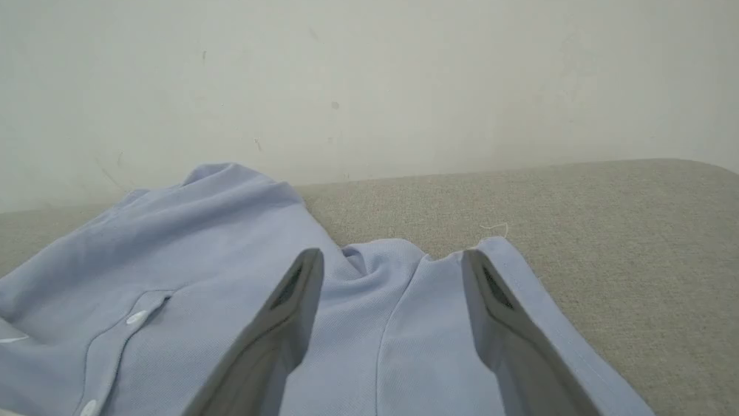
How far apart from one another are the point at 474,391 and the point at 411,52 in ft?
1.27

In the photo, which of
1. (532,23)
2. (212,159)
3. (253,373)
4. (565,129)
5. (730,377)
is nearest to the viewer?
(253,373)

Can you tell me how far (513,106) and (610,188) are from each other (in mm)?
189

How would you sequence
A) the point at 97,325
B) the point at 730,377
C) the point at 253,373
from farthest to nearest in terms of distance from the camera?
the point at 97,325
the point at 730,377
the point at 253,373

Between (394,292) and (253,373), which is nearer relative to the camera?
(253,373)

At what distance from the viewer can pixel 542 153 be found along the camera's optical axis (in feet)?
1.67

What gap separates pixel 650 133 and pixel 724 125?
0.10m

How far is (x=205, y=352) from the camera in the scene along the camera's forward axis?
0.21 meters

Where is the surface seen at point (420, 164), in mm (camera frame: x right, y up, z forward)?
(75, 64, 538)

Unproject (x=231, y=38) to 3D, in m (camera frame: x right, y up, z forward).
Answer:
(-0.169, 0.208, 0.458)

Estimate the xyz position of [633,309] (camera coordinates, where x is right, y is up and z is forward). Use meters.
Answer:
(0.160, -0.062, 0.208)

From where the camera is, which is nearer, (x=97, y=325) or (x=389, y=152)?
(x=97, y=325)

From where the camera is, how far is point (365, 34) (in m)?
0.44

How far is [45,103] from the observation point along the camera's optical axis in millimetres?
538

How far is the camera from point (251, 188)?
1.070ft

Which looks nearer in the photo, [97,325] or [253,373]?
[253,373]

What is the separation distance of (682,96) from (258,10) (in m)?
0.54

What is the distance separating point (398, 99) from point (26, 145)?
0.59 meters

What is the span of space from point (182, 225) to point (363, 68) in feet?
0.94

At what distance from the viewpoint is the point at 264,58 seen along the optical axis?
468 millimetres

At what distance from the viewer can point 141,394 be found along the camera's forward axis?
201 millimetres

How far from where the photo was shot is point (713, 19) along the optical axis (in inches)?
15.11

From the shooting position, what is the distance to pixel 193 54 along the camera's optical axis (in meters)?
0.47
